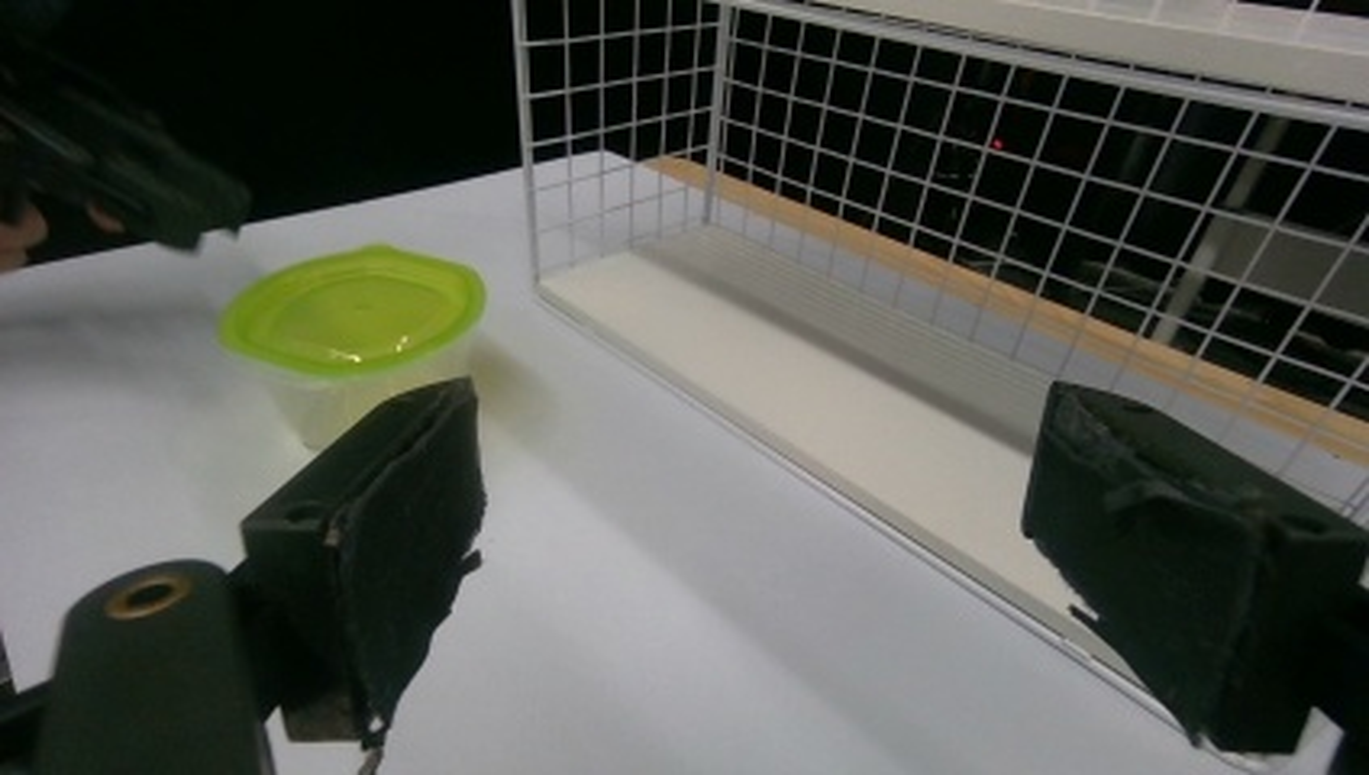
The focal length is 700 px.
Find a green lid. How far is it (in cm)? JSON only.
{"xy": [360, 311], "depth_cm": 30.6}
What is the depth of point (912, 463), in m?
0.314
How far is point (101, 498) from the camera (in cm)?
28.5
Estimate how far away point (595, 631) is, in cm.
25.0
